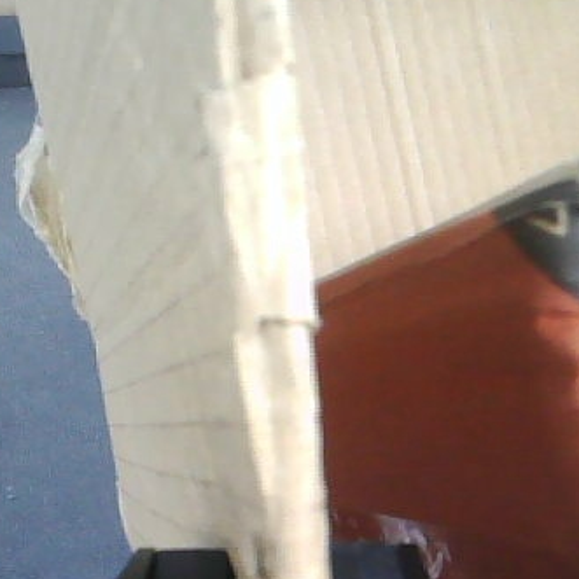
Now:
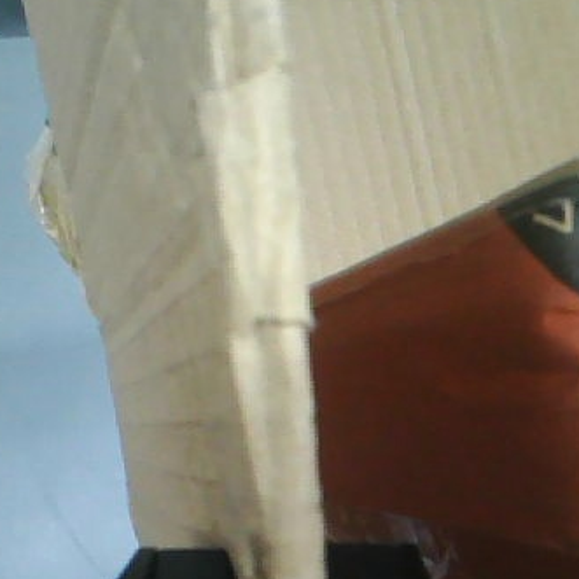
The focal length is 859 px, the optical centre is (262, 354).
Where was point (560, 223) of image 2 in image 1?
[554, 225]
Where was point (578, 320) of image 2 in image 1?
[571, 322]
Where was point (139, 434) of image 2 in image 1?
[134, 430]
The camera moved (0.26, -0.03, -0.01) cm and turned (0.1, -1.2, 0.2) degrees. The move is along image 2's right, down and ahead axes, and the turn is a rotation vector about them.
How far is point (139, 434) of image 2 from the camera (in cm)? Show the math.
Same point in image 1: (134, 430)
Lens distortion: small
With the camera's turn undone = (134, 430) rotated by (-0.1, 1.2, -0.2) degrees = (153, 432)
Shift in x = 153 - 139 = 14 px
Pixels from centre = 153 - 262 = -109 px
Depth = (focal length × move right - pixels from centre × move ahead) / shift = (859 × 0.26 - (-109) × (-0.01)) / 14 = (223.34 - 1.09) / 14 = 222.25 / 14 = 15.9 cm
